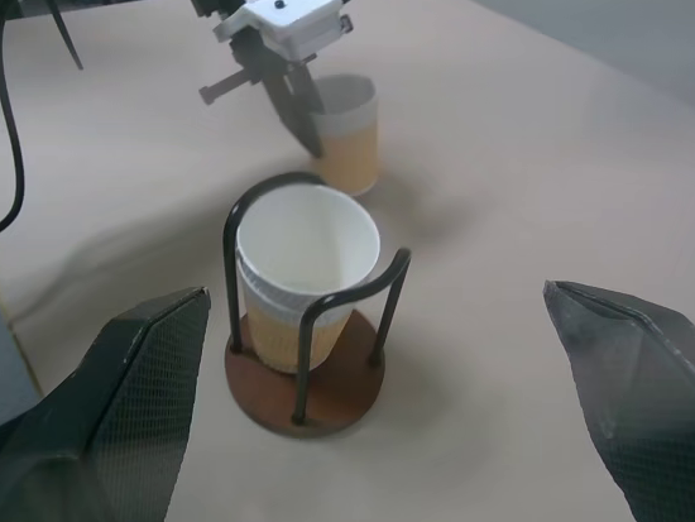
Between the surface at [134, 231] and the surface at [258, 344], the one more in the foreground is the surface at [258, 344].
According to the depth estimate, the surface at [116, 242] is 38.7 cm from the camera.
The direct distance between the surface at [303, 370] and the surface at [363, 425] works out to 7.4 cm.
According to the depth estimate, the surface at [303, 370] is 25.3 cm from the camera.
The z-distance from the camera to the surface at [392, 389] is 32.0 cm.
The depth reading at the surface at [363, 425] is 30.4 cm.
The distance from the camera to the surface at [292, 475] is 28.0 cm.
